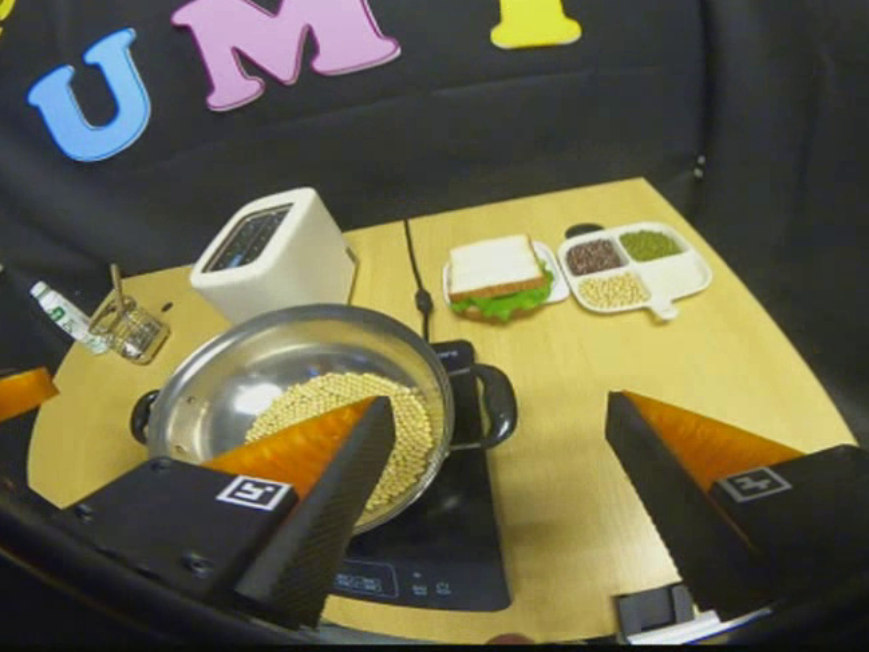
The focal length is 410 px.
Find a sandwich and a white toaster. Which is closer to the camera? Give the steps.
Sandwich: pixel (500, 277), depth ~ 39.4 cm
White toaster: pixel (273, 264), depth ~ 35.1 cm
Comparison: 35.1 < 39.4
Answer: white toaster
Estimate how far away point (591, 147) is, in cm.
64.4
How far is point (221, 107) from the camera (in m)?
0.49
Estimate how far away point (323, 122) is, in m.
0.55
